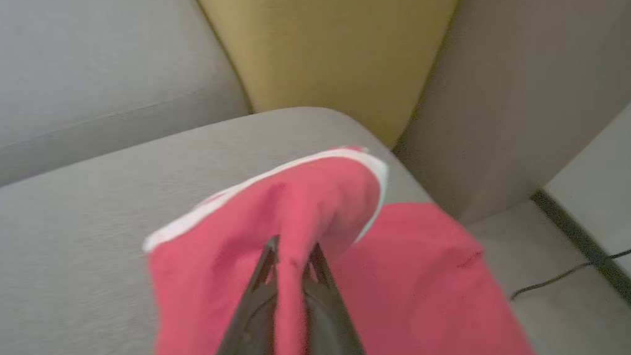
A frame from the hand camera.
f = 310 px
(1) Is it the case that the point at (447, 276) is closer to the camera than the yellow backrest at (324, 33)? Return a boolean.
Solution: True
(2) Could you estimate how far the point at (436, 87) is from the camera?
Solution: 59.7 centimetres.
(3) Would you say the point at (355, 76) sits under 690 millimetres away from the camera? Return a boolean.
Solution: True
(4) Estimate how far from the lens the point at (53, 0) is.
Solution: Close to 54.5 centimetres.
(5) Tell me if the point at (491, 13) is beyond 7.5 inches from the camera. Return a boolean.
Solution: True
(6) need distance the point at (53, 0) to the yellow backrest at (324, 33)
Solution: 52.6 centimetres
